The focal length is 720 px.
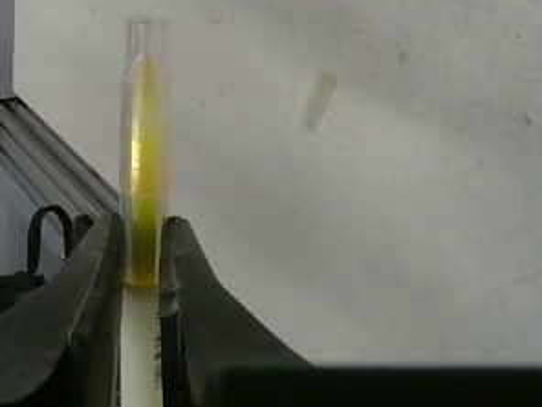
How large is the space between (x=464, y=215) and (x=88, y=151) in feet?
1.211

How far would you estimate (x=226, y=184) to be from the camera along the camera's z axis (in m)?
0.468

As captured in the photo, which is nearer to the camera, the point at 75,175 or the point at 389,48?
the point at 389,48

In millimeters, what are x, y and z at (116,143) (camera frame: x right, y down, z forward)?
(-125, -48, 569)

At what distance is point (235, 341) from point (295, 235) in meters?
0.342

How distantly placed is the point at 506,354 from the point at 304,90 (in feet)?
0.539

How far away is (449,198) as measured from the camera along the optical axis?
0.341 meters

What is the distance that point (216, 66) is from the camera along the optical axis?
448 millimetres

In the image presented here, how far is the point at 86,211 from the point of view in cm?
63.4

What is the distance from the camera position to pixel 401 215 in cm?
36.4

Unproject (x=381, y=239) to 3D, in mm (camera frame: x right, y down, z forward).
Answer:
(55, 18, 377)

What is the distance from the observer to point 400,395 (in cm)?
3.5

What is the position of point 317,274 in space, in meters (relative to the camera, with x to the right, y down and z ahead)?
(0.026, 0.040, 0.420)

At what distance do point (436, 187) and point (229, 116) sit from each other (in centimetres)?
15.4

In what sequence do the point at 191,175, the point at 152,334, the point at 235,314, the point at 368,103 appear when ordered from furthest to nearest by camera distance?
the point at 191,175
the point at 368,103
the point at 152,334
the point at 235,314

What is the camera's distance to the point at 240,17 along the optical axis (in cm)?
42.2

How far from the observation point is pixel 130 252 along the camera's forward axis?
14.7 centimetres

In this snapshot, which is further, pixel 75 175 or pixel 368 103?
pixel 75 175

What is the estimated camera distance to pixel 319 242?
0.413 meters

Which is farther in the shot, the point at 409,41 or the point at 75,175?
the point at 75,175

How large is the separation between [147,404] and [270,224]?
28.5 cm

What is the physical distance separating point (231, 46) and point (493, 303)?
209 millimetres

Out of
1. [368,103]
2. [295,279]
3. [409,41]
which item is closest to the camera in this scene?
[409,41]
